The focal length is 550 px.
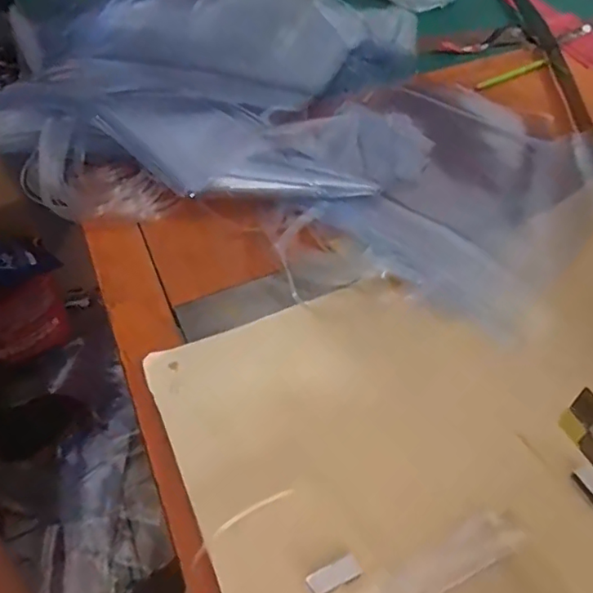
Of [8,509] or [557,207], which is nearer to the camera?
[557,207]

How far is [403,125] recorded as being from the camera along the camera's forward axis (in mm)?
600

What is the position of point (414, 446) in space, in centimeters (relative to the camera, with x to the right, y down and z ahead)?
(8.7, 11.0, 42.4)

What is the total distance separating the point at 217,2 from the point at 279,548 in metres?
0.644

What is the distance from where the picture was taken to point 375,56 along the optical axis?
0.678 m

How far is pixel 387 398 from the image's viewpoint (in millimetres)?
432

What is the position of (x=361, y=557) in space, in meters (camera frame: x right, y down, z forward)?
(0.039, 0.156, 0.352)

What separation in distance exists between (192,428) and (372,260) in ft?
0.674

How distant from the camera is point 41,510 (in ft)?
3.788

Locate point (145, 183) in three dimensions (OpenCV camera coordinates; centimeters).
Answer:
(-14.0, -10.5, 49.9)

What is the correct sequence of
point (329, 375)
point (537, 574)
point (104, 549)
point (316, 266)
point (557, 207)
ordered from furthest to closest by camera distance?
point (104, 549) > point (557, 207) > point (316, 266) > point (329, 375) > point (537, 574)

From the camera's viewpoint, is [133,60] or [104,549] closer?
[133,60]

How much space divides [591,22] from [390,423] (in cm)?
71.1

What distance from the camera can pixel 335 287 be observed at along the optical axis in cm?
47.4

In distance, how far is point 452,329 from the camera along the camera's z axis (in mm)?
443

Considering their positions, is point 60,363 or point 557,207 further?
point 60,363

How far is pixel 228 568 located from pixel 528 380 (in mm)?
256

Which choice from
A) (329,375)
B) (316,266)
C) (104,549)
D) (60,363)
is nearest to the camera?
(329,375)

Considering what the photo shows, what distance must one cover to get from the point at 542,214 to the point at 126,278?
402 mm

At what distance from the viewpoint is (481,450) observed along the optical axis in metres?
0.423

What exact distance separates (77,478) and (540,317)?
1.033m

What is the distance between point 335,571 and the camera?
0.341 metres

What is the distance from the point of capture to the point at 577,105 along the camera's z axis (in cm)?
62.2
